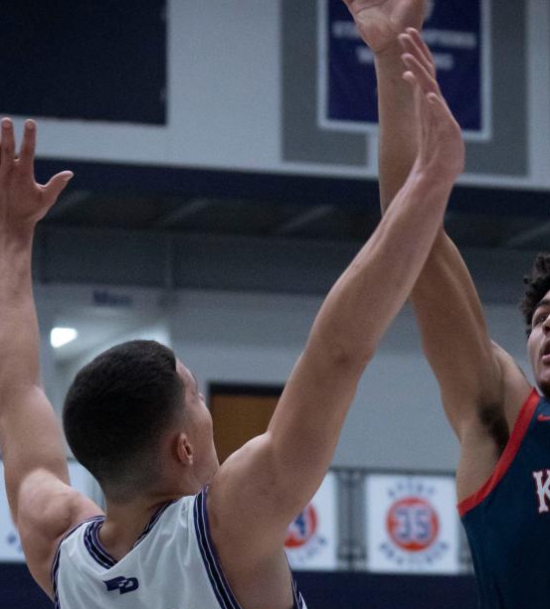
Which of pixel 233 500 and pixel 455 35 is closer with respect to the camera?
pixel 233 500

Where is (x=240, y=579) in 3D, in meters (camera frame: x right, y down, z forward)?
(-0.06, 0.48, 3.21)

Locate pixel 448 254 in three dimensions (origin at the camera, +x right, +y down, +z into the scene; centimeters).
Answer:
(40, -12, 424)

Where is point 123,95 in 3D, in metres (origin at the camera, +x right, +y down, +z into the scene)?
(-1.66, -2.29, 20.05)

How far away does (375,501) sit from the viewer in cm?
2005

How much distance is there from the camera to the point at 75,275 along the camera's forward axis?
21.6m

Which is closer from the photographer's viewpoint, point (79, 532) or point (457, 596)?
point (79, 532)

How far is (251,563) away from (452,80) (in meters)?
18.2

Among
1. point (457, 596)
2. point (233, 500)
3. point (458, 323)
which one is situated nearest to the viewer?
point (233, 500)

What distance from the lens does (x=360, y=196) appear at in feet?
67.4

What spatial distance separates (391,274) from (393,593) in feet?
55.9

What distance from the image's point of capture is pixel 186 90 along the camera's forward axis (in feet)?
66.5

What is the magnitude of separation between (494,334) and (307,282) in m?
2.56

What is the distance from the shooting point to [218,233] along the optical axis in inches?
874

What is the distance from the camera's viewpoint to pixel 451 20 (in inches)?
827

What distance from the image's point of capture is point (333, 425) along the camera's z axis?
10.1 ft

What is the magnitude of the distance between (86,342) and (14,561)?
187 inches

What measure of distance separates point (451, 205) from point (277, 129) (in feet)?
7.09

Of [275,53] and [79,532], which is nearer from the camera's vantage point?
[79,532]

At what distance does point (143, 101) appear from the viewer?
2012 centimetres

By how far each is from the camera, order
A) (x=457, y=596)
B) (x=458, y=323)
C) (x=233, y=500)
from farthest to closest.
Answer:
(x=457, y=596) > (x=458, y=323) > (x=233, y=500)

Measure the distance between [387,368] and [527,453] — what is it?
18.1m

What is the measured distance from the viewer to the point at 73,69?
1975 cm
